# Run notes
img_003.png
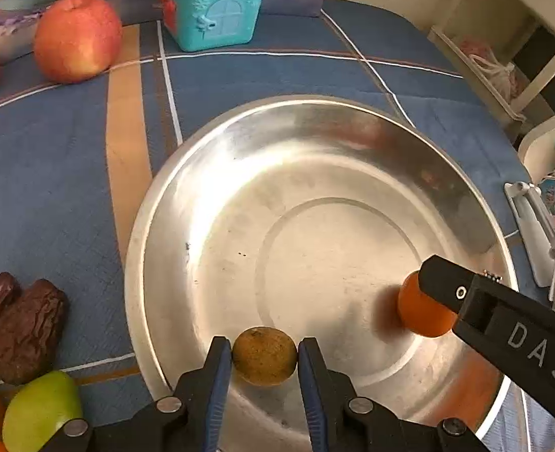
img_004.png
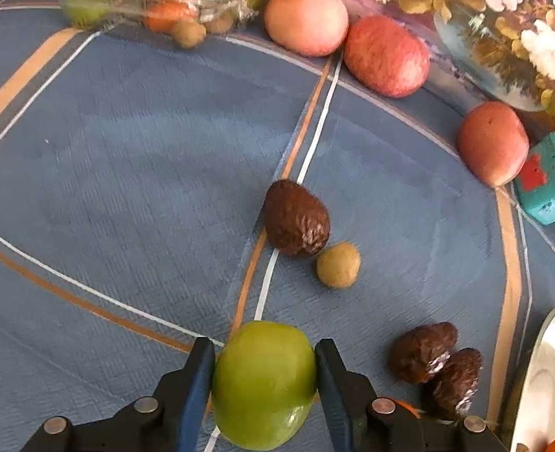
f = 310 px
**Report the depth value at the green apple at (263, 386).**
around 3.6in

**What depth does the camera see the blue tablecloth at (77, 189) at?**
around 5.8in

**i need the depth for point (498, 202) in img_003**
around 9.8in

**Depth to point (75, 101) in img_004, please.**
around 6.6in

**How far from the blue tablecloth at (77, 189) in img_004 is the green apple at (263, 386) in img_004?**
around 5.5in

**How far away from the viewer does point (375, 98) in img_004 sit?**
around 9.8in

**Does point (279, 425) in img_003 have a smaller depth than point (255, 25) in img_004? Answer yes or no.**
yes

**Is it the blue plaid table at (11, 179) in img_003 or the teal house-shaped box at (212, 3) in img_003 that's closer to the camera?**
the blue plaid table

